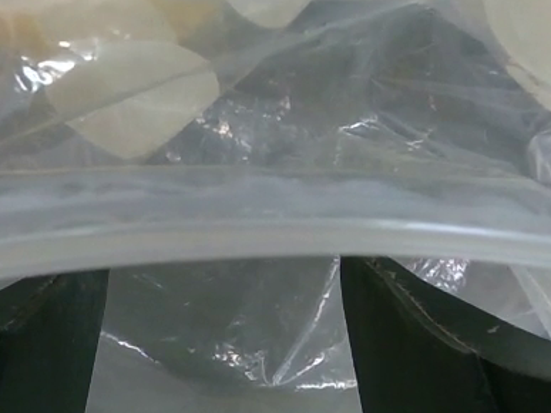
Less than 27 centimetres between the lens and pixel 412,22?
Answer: yes
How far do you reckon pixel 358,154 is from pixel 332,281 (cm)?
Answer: 4.3
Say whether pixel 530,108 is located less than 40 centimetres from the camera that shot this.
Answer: yes
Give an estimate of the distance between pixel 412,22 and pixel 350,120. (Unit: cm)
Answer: 4.0
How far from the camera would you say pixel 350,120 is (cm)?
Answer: 18.7
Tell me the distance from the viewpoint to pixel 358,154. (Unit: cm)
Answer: 18.8
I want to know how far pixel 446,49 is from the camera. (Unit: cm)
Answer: 19.5
